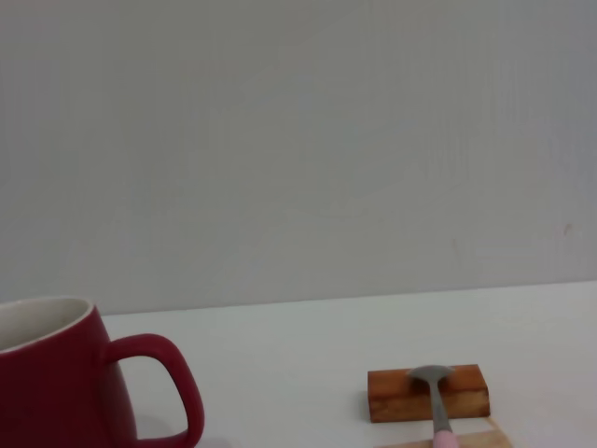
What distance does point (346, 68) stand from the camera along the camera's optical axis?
45.2cm

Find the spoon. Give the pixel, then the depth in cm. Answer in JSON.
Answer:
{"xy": [436, 397], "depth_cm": 28.8}

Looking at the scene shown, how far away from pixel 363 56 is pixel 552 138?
16.4 cm

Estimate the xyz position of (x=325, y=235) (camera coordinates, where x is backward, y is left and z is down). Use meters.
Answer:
(-0.490, -0.018, 0.009)

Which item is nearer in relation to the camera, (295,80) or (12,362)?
(12,362)

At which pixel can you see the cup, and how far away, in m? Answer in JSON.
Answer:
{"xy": [65, 374], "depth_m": 0.235}

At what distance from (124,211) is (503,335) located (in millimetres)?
327

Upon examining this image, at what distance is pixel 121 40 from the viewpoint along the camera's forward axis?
461 millimetres

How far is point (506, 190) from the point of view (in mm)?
466

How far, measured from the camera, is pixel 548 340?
1.238 ft

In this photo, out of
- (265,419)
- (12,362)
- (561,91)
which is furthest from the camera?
(561,91)

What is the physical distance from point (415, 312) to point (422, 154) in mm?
129

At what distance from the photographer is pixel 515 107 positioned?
0.449m

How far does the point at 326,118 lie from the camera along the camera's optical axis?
18.25 inches

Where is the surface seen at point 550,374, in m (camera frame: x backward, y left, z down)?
(-0.332, -0.143, 0.087)

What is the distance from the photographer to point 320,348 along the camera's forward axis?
0.403m

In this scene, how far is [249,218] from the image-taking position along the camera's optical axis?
492 millimetres

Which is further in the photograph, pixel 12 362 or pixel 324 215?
pixel 324 215

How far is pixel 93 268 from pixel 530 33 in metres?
0.417
